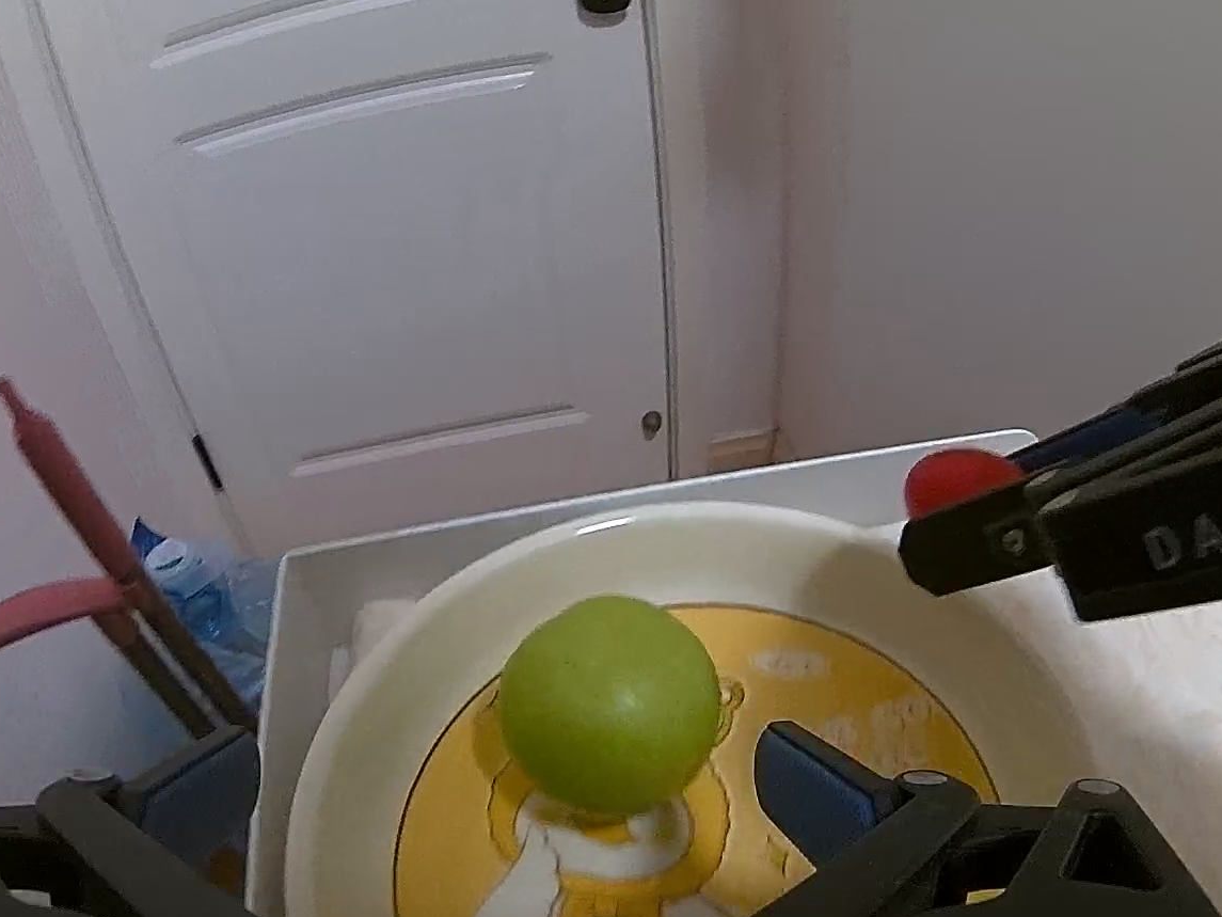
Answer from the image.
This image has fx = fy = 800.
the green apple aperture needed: 5.2 centimeters
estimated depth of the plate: 20.1 centimeters
